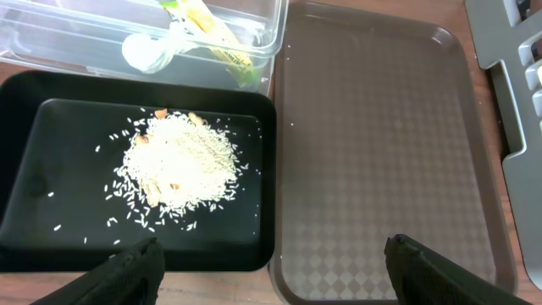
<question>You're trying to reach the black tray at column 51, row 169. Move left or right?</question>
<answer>left</answer>
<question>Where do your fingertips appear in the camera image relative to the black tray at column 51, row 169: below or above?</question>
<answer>below</answer>
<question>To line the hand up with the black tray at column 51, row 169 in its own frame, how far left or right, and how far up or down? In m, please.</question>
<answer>left by 0.229, then down by 0.067</answer>
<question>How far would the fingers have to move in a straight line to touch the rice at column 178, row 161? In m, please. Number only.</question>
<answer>0.233</answer>
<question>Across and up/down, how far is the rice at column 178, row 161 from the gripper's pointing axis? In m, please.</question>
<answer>left by 0.104, then down by 0.069</answer>
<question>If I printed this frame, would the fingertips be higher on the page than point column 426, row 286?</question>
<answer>yes</answer>
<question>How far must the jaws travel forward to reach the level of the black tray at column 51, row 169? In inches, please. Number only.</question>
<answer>6.8</answer>
